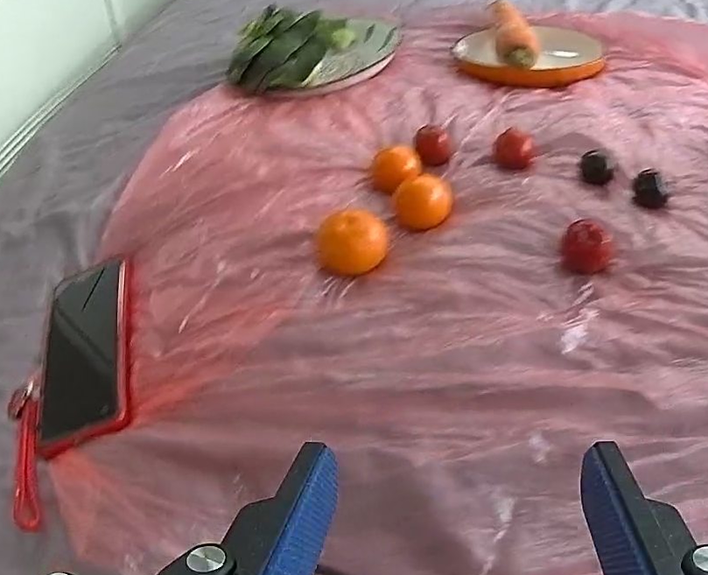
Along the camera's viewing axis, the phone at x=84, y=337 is 35.3 centimetres out.
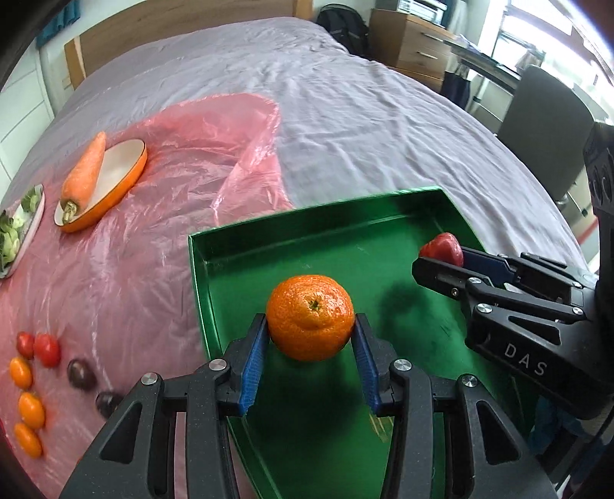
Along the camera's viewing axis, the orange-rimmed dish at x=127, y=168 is 21.6 centimetres out.
